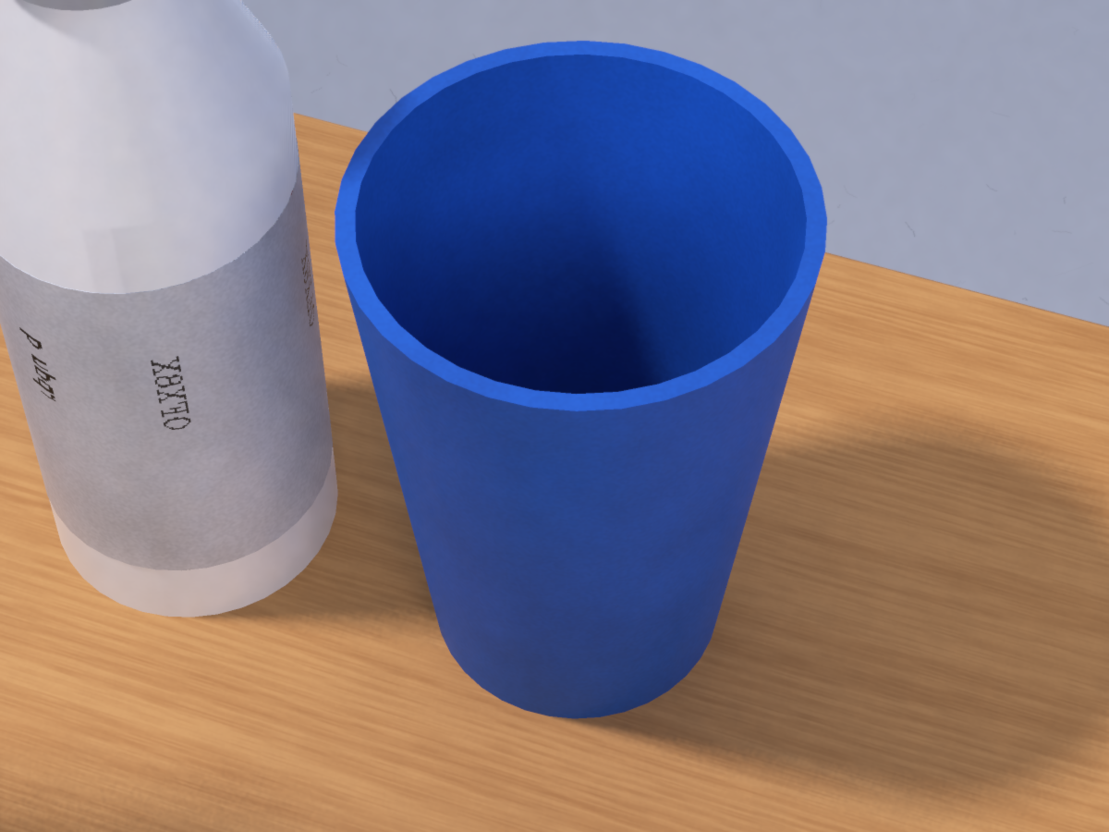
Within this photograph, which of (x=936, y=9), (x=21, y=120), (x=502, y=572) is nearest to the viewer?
(x=21, y=120)

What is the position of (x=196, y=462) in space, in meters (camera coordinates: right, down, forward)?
(-0.059, 0.008, 0.420)

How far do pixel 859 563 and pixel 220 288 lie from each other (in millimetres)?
136

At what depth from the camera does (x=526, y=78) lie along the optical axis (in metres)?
0.399

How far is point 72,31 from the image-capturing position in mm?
357

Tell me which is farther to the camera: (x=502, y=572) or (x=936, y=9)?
(x=936, y=9)

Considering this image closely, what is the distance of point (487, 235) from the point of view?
0.419 metres

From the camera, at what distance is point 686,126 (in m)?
0.401

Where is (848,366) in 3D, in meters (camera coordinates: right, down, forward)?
(0.056, -0.009, 0.489)

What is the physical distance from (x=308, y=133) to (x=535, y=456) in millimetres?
178

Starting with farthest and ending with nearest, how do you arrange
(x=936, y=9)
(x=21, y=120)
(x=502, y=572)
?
(x=936, y=9)
(x=502, y=572)
(x=21, y=120)

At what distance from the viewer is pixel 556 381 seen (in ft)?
1.473

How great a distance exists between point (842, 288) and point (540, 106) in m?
0.116

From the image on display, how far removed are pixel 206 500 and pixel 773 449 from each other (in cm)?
11.1

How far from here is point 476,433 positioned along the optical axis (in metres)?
0.367

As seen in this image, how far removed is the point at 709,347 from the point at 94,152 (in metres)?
0.113

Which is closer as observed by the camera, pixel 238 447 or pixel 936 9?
pixel 238 447

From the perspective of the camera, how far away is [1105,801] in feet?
1.420

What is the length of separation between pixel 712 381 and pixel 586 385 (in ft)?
0.306

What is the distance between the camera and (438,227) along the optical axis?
0.410 metres

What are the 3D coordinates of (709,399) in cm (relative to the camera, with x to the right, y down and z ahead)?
(2.2, -0.2, 36.2)

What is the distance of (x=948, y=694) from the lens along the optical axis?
0.446 m
